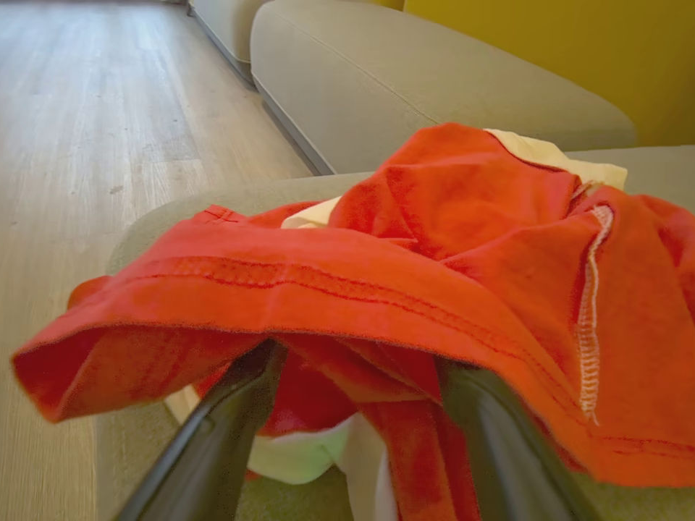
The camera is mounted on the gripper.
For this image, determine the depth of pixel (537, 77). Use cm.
74.1
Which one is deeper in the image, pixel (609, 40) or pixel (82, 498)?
pixel (609, 40)
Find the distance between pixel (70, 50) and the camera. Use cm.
170.9
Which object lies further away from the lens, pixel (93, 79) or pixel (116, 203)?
pixel (93, 79)
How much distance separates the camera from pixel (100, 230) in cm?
78.7
